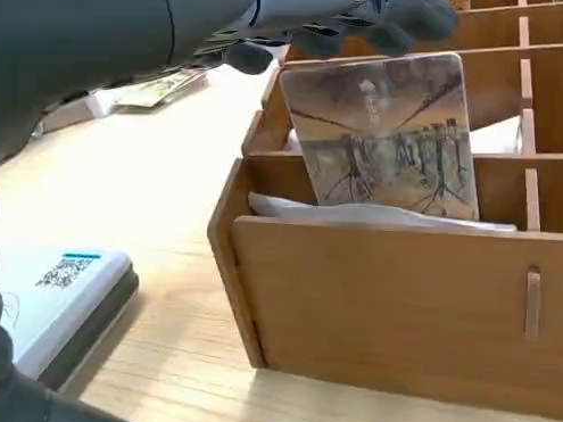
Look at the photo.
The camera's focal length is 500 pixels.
Considering only the QR code and the picture card @ (x=378, y=134), is the QR code in the background or the foreground?
the background
Which side should I shove the QR code from, left or right, so it slides out of the frame across the more distant side edge?
left
Is the picture card @ (x=378, y=134) lost if only the right half of the frame is kept?
no
If the picture loses rows of pixels from its bottom, does the picture card @ (x=378, y=134) outlast the QR code?
yes
Would shoving the QR code rightward bring it closer to the middle of the picture?
yes
To blur out the part of the box @ (x=521, y=313) for privacy, which half of the image should I blur, left or right?
right
